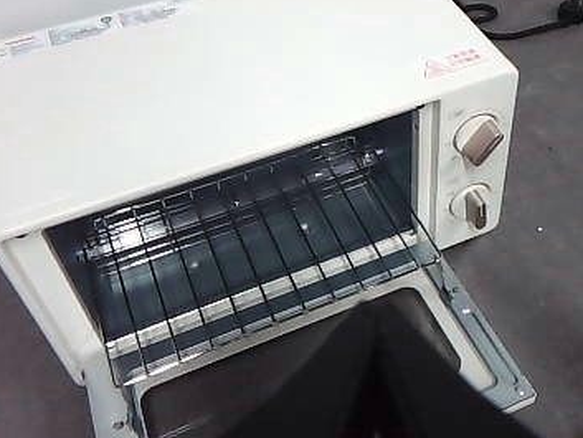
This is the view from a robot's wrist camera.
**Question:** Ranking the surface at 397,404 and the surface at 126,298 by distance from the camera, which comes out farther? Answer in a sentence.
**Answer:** Given the surface at 397,404 and the surface at 126,298, the farther one from the lens is the surface at 126,298.

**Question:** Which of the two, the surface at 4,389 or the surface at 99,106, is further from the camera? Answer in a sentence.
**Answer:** Ranking the surface at 4,389 and the surface at 99,106 by depth, the farther comes out as the surface at 4,389.

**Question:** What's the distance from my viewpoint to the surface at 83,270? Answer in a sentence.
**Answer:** Along the camera's viewing axis, the surface at 83,270 is 58.5 centimeters out.

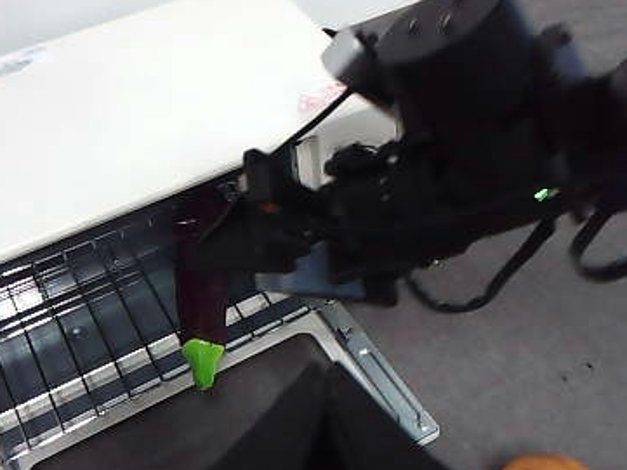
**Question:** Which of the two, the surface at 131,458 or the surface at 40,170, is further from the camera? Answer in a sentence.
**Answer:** Ranking the surface at 131,458 and the surface at 40,170 by depth, the farther comes out as the surface at 131,458.

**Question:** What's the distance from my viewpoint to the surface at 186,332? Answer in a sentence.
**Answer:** Along the camera's viewing axis, the surface at 186,332 is 54.0 centimeters out.

